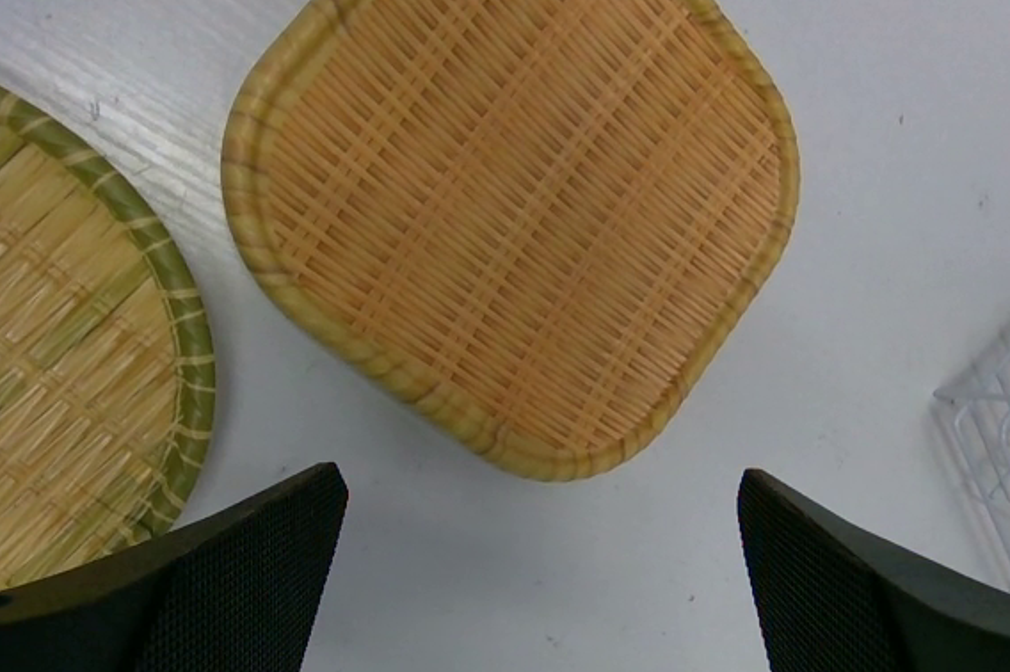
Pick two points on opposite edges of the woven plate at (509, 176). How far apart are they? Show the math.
Actual size ~ 20.4 cm
Edge pixels: (302, 11), (735, 320)
Size in the image = sqrt((735 - 302)**2 + (320 - 11)**2) = 532 px
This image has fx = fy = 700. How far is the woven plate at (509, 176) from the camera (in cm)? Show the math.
Distance from the camera = focal length * actual size / size in the image = 700 * 20.4 / 532 = 26.8 cm
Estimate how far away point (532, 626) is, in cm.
30.9
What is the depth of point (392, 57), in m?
0.237
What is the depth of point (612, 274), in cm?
28.9
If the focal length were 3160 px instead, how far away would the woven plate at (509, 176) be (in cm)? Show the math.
Distance from the camera = focal length * actual size / size in the image = 3160 * 20.4 / 532 = 121.2 cm
